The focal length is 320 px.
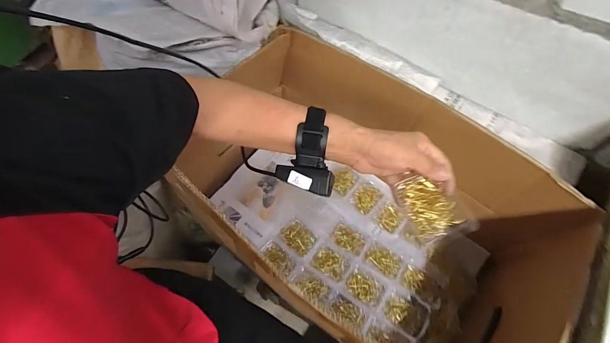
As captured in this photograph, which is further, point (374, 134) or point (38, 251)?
point (374, 134)

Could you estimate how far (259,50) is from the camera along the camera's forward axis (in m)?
0.564

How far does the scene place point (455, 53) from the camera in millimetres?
565

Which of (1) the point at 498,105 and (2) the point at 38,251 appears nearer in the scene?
(2) the point at 38,251

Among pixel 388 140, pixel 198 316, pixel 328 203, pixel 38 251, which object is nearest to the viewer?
pixel 38 251

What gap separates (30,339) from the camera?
194 mm

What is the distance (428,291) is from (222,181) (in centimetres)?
49.8

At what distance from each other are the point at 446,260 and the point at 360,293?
0.659 feet

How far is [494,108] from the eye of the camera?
0.593m

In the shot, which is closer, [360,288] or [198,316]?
[198,316]

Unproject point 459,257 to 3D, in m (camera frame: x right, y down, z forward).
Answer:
(0.325, 0.180, 0.682)

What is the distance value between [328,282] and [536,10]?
56.2 cm

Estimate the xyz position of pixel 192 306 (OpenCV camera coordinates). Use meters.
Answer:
(-0.162, 0.194, 0.468)

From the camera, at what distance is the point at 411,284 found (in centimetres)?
65.7

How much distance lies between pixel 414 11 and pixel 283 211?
459 mm

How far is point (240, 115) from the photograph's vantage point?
35.2 cm

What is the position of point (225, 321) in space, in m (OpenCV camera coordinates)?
(-0.123, 0.233, 0.502)

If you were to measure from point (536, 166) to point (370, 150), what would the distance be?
11.15 inches

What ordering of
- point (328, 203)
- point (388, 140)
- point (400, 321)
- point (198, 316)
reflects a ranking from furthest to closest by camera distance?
point (328, 203) → point (400, 321) → point (198, 316) → point (388, 140)

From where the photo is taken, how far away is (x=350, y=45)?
59.9cm

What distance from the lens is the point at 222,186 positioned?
0.741 m

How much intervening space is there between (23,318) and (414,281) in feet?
2.068

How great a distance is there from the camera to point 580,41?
0.444 m
